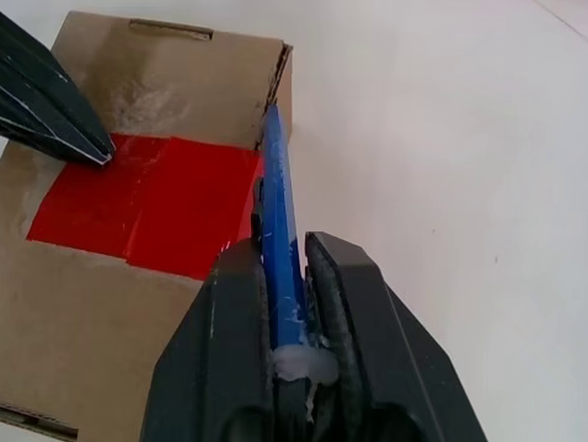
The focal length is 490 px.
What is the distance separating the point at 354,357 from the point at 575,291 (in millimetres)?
172

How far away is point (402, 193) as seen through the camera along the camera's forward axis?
217mm

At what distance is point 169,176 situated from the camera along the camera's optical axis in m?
0.150

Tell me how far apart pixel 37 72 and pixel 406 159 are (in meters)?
0.153

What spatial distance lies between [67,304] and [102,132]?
0.178 ft

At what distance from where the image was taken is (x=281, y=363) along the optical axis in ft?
0.209

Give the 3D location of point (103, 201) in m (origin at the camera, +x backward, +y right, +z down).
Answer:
(-0.147, -0.059, -0.006)

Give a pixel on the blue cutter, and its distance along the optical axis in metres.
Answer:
(277,193), 0.100 metres

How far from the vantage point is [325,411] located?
0.209 ft

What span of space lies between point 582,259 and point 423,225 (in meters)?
0.064

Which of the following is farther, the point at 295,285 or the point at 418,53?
the point at 418,53

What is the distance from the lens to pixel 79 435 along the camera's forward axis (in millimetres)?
122

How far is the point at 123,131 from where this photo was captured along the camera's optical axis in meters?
0.157

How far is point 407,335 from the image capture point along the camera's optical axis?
0.220ft

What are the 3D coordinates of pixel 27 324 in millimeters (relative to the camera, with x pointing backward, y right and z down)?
(-134, -76, 30)

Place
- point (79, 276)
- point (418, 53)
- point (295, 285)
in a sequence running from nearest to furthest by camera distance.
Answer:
point (295, 285) < point (79, 276) < point (418, 53)

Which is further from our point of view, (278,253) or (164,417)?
(278,253)

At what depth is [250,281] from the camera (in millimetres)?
72
